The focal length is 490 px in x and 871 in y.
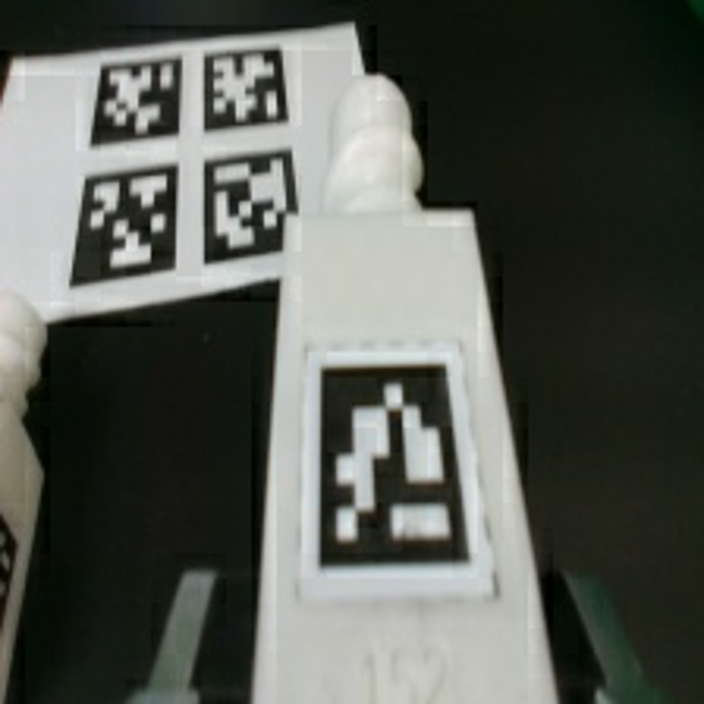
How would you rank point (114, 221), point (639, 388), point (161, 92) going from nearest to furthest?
1. point (639, 388)
2. point (114, 221)
3. point (161, 92)

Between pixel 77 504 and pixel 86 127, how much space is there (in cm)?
14.2

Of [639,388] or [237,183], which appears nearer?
[639,388]

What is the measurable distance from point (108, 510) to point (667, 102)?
13.24 inches

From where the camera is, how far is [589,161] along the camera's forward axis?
0.28 meters

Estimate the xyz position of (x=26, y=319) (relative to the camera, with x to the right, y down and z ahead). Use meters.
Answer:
(-0.126, -0.006, 0.189)

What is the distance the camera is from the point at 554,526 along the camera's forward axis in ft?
0.64

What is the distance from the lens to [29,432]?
0.657 feet

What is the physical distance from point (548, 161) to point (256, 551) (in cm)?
20.4

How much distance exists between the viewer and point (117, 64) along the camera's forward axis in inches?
11.85

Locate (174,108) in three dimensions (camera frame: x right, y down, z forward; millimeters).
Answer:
(-105, -77, 287)

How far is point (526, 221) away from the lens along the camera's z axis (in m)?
0.26

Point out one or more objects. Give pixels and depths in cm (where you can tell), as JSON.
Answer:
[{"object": "marker board", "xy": [196, 174], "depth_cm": 26.6}, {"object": "white stool leg", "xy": [385, 378]}]

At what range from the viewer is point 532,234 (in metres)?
0.26

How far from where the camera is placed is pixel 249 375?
0.22m

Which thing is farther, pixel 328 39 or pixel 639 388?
pixel 328 39

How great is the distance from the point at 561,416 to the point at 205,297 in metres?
0.16

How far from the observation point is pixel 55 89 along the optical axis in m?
0.29
